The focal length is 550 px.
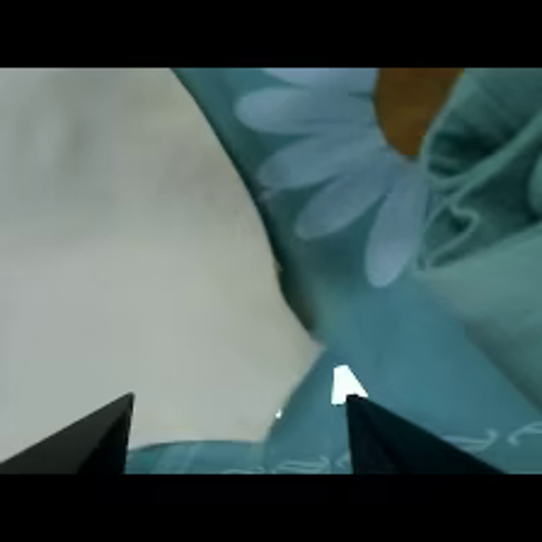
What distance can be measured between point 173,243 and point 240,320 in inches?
1.66

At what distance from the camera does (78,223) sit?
0.24 metres

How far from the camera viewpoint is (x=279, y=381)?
0.24m

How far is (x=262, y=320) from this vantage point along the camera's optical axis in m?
0.22

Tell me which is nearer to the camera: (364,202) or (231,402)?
(364,202)

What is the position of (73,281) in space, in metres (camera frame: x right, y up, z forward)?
(-0.076, 0.009, 0.260)

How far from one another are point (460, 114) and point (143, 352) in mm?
175

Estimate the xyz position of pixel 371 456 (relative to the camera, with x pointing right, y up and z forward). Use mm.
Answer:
(42, -48, 170)

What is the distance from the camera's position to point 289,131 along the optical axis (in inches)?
6.87

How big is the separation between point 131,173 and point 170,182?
0.055 ft

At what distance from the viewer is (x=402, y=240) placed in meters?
0.18

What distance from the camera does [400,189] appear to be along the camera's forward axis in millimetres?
170

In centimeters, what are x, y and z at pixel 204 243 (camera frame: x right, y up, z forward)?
(-1.2, 2.2, 21.3)

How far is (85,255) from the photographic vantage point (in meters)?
0.25

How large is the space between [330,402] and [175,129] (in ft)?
0.42

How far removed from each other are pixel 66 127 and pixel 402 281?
13.7 cm

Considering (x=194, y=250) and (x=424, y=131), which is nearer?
(x=424, y=131)

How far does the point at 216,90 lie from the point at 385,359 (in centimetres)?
11.4

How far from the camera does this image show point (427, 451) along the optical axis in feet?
0.47

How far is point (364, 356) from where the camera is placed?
214mm

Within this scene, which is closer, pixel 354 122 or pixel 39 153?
pixel 354 122
